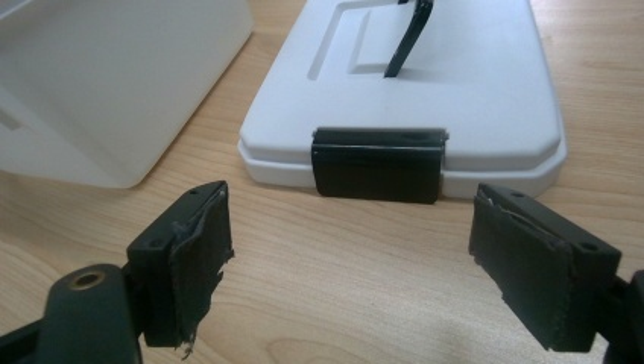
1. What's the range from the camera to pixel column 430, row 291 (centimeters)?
It's 15.0 cm away.
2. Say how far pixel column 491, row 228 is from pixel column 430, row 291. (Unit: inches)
3.0 in or so.
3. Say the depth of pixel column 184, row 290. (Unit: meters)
Maybe 0.067 m.
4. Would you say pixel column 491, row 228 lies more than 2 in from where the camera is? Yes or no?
Yes.
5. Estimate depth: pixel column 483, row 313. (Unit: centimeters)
That's 14.0 cm.
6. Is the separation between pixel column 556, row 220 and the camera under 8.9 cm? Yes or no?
Yes.
